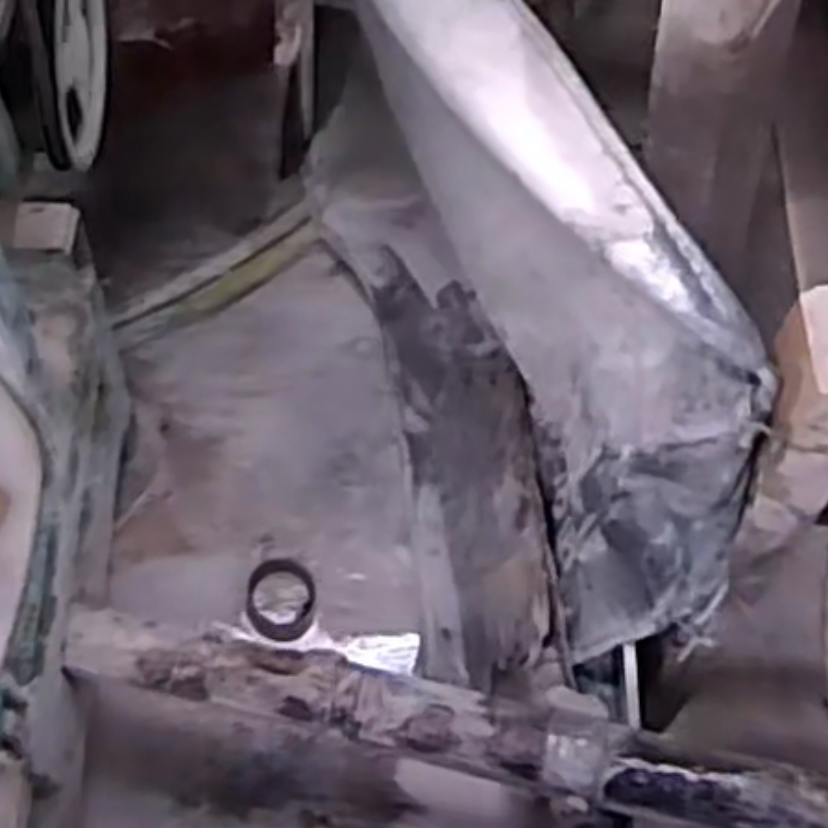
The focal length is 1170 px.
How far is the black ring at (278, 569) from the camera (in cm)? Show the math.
Edge pixels: (280, 557), (280, 642)
True size ≈ 10.0 cm
Apparent size = 642 - 557 = 85 px
Distance = focal length · true size / apparent size = 1170 · 10.0 / 85 = 137.6 cm
